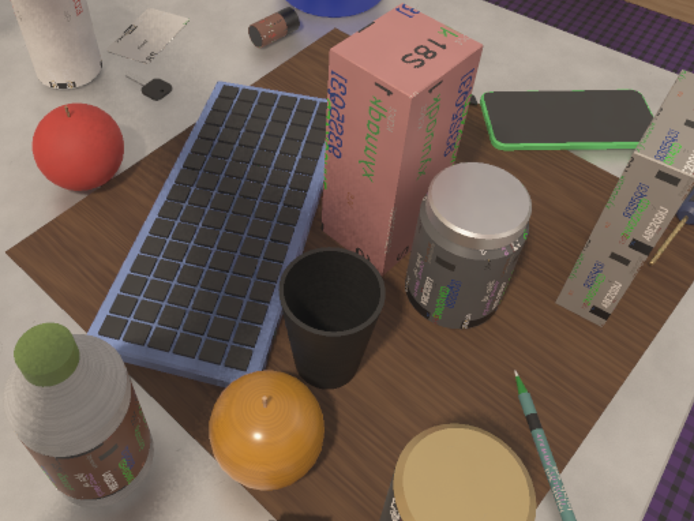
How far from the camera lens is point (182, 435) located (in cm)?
47.7

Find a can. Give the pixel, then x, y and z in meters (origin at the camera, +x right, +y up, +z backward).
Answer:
[451,518], at (0.047, -0.116, -0.334)

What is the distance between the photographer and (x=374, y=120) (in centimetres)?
45.1

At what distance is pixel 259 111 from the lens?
0.642 metres

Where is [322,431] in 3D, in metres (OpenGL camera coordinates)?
(-0.016, -0.104, -0.440)

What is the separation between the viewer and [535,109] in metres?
0.674

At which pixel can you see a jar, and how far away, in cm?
(466, 244), 45.6 cm

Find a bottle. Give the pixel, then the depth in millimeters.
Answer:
(78, 415), 364 millimeters

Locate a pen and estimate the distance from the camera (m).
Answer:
(551, 469), 0.471 m

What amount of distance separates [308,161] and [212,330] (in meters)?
0.182

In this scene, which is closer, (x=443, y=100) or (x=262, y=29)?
(x=443, y=100)

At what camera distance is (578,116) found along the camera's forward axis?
26.45 inches

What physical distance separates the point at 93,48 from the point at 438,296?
1.371ft

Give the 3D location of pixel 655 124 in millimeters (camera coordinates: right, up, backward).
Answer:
(184, 82, -441)

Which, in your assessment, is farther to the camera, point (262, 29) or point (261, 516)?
point (262, 29)

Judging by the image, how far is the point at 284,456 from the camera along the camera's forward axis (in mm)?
415

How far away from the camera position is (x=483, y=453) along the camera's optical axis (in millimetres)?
354

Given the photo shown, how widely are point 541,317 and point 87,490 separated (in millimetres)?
339

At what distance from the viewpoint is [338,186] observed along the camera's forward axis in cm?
52.6

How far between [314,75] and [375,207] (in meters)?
0.248
